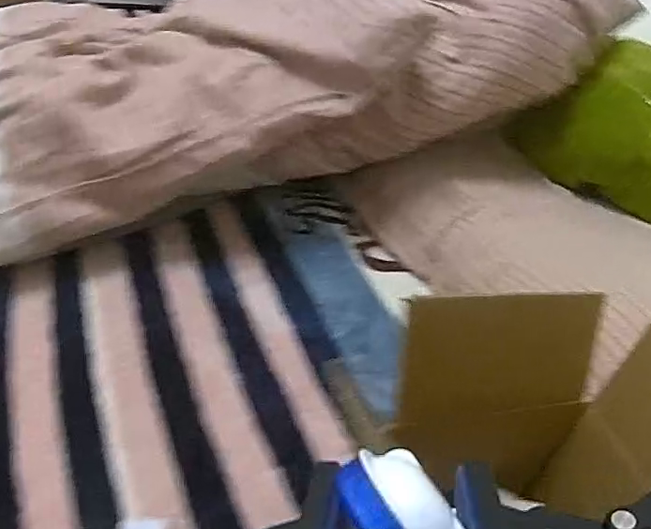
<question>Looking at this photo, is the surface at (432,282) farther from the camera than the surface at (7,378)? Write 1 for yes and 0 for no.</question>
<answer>1</answer>
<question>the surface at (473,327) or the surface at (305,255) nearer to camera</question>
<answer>surface at (473,327)</answer>
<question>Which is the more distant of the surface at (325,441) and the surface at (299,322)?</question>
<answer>surface at (299,322)</answer>
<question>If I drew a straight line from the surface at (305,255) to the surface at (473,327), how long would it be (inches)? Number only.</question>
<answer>12.6</answer>
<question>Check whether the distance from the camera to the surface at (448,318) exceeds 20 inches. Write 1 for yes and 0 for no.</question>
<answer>0</answer>
